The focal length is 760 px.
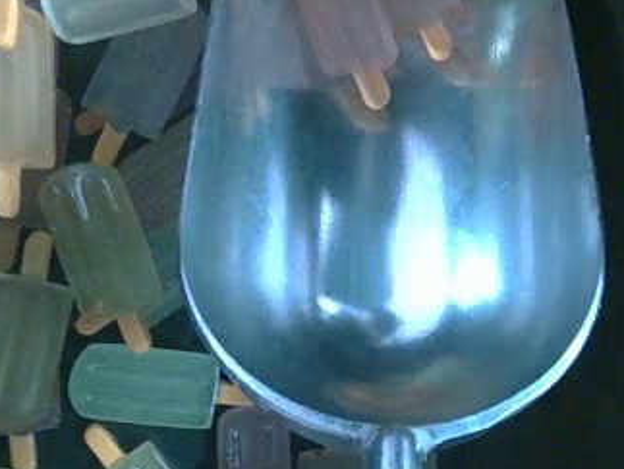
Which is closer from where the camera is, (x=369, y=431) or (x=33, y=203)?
(x=369, y=431)

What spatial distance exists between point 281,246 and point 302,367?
0.02 metres

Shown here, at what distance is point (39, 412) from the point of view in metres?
0.14

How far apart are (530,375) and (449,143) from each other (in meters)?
0.04

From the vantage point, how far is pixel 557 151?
0.384 feet

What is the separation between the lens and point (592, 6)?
12.2 centimetres

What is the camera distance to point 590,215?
108 mm

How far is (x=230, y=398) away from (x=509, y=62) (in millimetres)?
82

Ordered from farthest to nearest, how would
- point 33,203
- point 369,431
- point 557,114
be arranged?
point 33,203, point 557,114, point 369,431

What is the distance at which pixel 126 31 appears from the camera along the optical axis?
14.4cm

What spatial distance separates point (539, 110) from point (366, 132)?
0.03 metres

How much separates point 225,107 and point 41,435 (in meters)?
0.07

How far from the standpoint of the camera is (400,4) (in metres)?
0.13

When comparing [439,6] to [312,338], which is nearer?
[312,338]

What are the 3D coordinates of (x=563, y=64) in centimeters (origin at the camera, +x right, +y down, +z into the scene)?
(4.1, -2.8, 12.3)

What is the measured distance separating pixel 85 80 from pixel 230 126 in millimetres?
39

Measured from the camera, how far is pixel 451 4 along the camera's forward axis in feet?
0.44

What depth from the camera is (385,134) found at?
0.13 metres

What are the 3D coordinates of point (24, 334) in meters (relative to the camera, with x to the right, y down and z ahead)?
(-0.052, 0.019, 0.142)

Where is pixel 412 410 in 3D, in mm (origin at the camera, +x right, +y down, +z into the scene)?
(13, 23, 96)

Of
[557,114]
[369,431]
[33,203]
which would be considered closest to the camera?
[369,431]

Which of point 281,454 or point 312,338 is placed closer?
point 312,338

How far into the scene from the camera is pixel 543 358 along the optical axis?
0.10m
